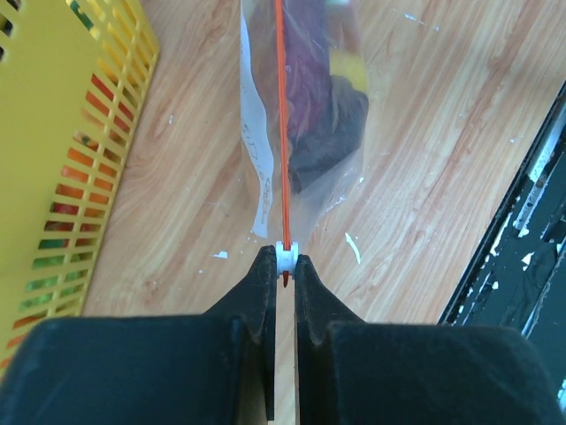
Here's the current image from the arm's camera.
1. How much distance separates the camera from the spot at <233, 279> (mm)? Roughly is fine. Number only.
362
2. From where the camera stands, is the spot at <183, 95> or the spot at <12, 142> closer?
spot at <12, 142>
3. Compare the spot at <98, 216> with the spot at <59, 248>: which one is closer to the camera?
spot at <59, 248>
4. Depth estimate for the spot at <186, 38>, please. Use mm. Roughly is fine. Number only.
390
5. Can you tell how far the spot at <163, 239> is from the camera (mm)? Roughly is fine. Number only.
370
